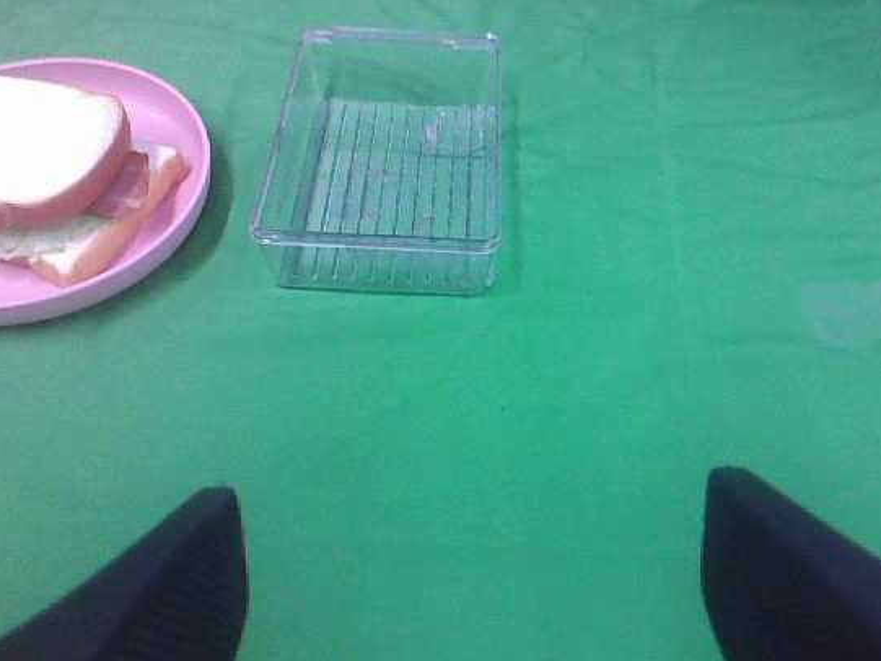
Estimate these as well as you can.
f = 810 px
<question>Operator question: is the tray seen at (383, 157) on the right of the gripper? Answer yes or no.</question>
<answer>no</answer>
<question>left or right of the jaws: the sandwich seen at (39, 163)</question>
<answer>left</answer>
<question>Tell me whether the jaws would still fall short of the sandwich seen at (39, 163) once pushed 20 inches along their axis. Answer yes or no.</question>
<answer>no</answer>
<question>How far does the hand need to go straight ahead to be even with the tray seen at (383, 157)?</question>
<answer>17.0 inches</answer>
